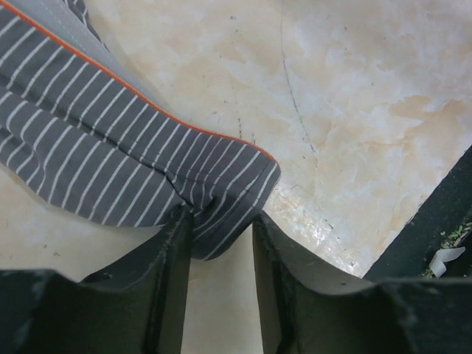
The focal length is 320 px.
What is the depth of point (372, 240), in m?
0.175
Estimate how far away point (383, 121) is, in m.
0.190
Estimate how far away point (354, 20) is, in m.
0.202
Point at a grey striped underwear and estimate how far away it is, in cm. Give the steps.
Position in the image: (15, 77)
Edges: (39, 196), (109, 51)
Span in pixels = √((109 - 39)² + (196 - 51)²) = 161 px
Physical span ≈ 7.9 cm
Depth = focal length × physical span / span in pixels = 320 × 7.9 / 161 = 15.7 cm
